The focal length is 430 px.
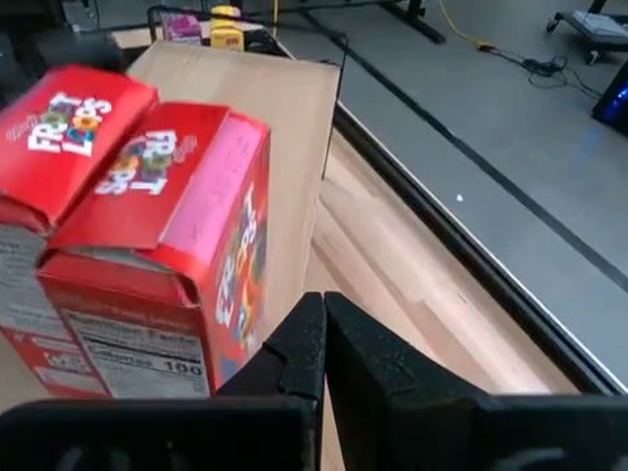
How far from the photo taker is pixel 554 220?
1.913 meters

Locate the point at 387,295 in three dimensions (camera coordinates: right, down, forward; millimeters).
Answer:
(74, 61, 437)

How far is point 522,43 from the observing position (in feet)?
10.623

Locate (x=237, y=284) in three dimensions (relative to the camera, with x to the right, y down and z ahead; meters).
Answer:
(-0.023, 0.014, 0.123)

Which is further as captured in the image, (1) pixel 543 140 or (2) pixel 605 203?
(1) pixel 543 140

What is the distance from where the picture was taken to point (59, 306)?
101mm

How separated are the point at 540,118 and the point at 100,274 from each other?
2858 mm

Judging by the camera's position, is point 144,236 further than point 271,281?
No

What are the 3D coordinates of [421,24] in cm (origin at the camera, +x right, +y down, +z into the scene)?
(82.1, -162.2, 330.6)

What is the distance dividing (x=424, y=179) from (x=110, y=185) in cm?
200.9

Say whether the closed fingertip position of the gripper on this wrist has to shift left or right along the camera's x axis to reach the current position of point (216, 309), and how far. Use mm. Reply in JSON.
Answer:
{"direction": "left", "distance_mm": 27}

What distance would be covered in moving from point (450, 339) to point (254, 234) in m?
0.323

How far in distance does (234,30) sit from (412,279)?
0.389 meters

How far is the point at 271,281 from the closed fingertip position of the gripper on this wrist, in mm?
142

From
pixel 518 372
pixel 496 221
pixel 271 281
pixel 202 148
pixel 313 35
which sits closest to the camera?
pixel 202 148

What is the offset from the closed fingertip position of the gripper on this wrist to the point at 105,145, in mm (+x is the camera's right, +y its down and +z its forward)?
(-60, -43, 3)

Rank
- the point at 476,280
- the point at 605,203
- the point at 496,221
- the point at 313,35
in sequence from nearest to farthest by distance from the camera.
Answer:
the point at 476,280 → the point at 496,221 → the point at 605,203 → the point at 313,35

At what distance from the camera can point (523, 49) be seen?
3.165 meters

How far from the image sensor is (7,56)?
587mm

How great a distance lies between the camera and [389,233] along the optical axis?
496mm

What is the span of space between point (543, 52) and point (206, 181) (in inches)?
146.48

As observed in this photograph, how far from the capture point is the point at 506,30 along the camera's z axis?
11.123 ft

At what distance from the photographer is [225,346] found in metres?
0.118

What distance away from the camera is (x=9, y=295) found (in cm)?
11.3

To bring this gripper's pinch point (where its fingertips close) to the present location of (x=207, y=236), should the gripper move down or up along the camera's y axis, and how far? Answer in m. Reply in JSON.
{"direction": "up", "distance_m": 0.019}

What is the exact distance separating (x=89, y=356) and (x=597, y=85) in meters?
3.478

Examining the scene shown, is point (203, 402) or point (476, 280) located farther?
point (476, 280)
